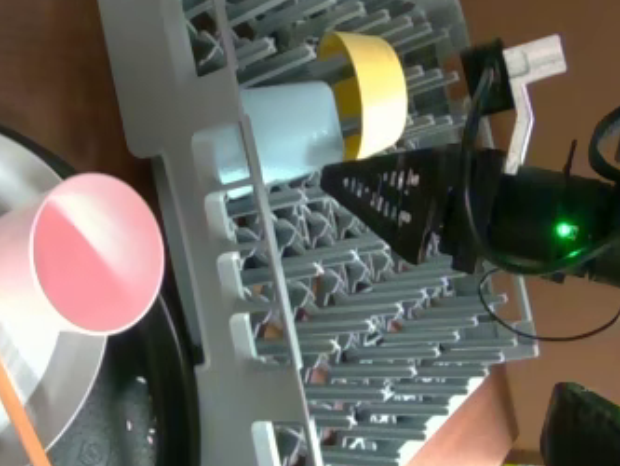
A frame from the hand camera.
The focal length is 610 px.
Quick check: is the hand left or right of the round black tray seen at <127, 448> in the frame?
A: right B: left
A: right
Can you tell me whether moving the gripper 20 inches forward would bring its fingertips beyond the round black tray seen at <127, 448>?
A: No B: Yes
B: Yes
